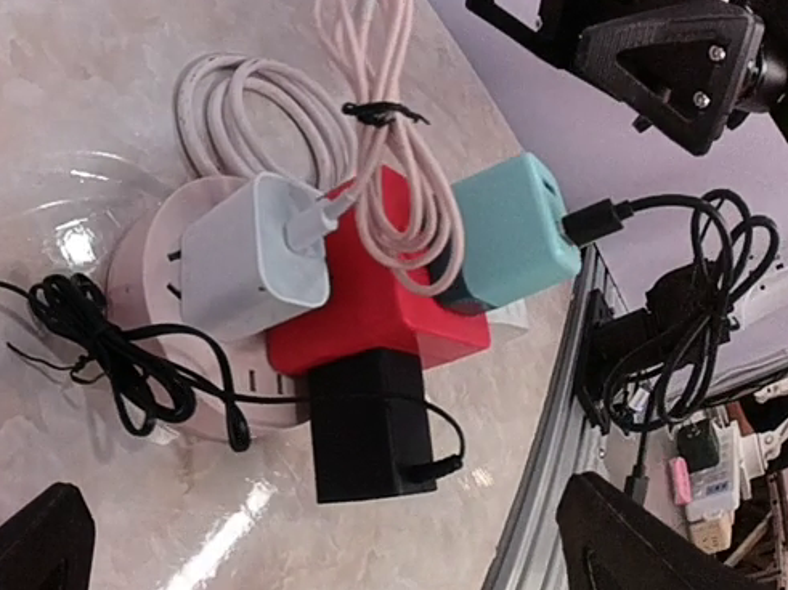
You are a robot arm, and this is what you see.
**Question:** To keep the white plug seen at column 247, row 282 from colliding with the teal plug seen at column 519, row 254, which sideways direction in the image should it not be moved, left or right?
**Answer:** right

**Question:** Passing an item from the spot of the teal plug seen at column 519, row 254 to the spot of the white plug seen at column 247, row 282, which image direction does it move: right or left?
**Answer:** left

